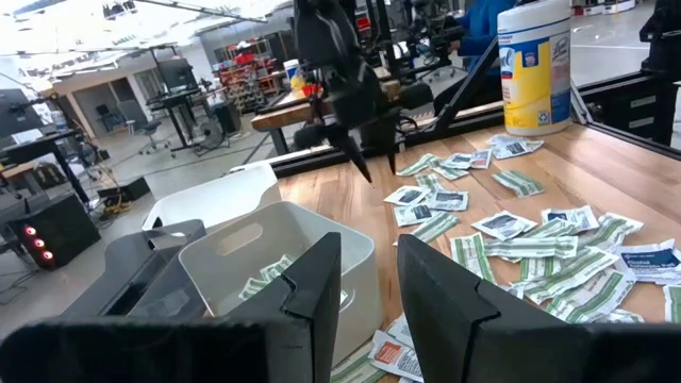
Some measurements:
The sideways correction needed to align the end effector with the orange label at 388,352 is 1 in to the right.
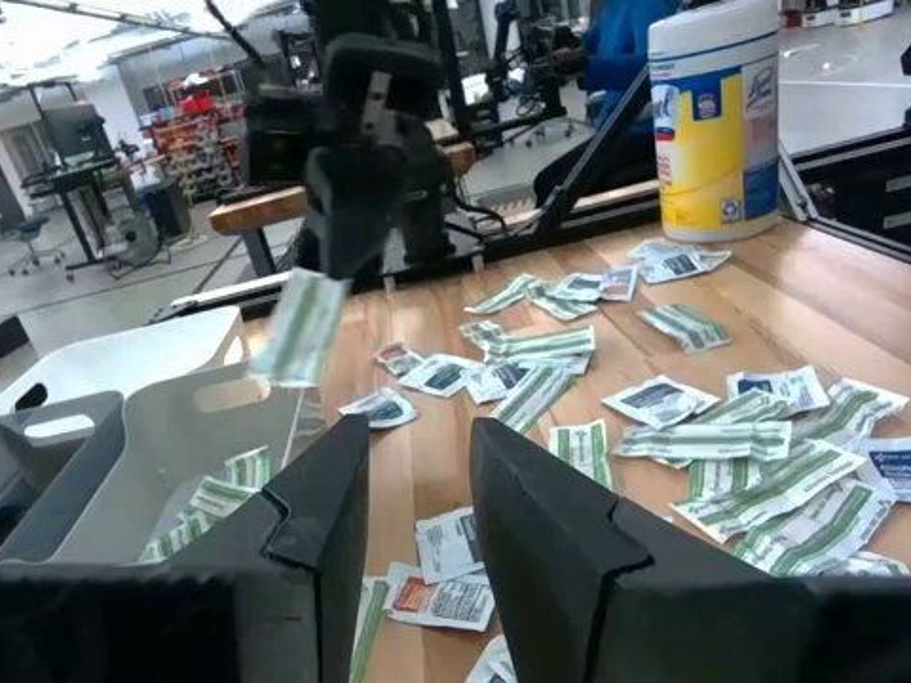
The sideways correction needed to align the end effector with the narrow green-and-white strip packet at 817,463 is 9 in to the right.
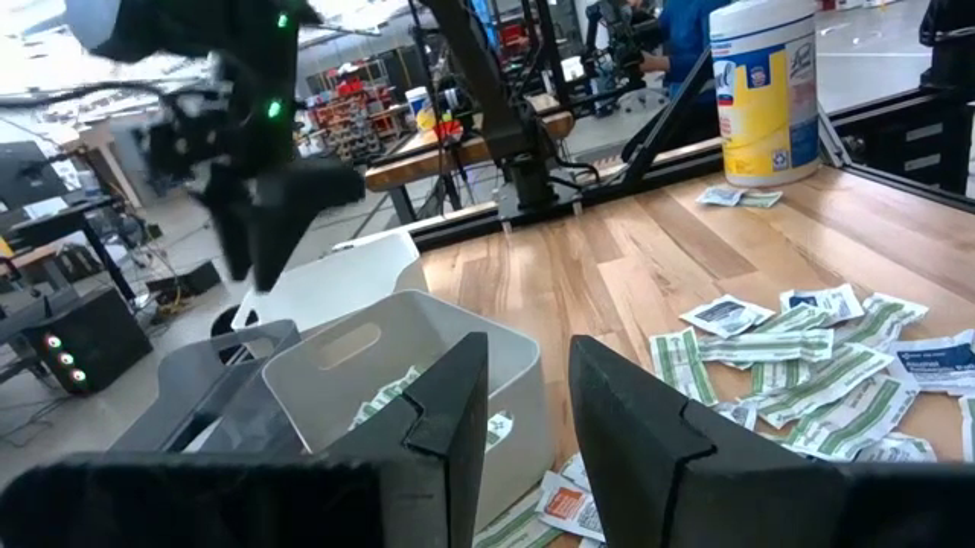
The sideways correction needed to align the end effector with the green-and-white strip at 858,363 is 8 in to the right.
